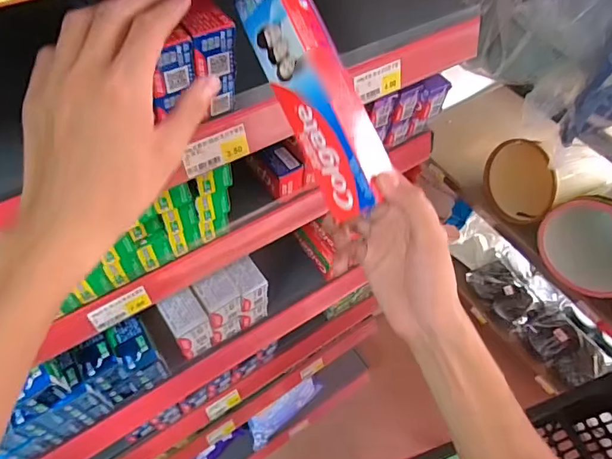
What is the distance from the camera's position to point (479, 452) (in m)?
0.33

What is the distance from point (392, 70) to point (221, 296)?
0.33 meters

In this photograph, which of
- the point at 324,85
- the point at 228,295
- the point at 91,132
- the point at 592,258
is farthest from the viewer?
the point at 592,258

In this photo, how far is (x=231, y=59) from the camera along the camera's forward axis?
1.132 feet

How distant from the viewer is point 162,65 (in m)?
0.32

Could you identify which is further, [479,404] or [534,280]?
[534,280]

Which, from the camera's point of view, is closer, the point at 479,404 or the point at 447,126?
the point at 479,404

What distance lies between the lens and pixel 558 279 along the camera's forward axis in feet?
3.77

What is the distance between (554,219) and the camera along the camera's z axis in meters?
1.09

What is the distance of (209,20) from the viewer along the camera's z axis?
32.4 cm

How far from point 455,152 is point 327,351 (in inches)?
32.06

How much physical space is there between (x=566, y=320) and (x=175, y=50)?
147.9 centimetres

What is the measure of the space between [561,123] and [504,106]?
40.9cm

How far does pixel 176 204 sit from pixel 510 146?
1034 mm

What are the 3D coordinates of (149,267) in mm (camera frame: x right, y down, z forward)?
(-167, 41, 486)

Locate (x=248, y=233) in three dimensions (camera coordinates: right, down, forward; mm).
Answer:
(-73, 5, 580)

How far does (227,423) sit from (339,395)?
409 mm

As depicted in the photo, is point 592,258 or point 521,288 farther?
point 521,288

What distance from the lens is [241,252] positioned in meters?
0.59

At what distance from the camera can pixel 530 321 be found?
4.782 ft

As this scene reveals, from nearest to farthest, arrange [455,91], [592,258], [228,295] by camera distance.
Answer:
[228,295] < [592,258] < [455,91]

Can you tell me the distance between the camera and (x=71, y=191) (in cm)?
23.1

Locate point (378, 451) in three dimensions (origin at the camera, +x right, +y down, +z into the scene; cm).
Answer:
(20.9, 64.2, 131.3)
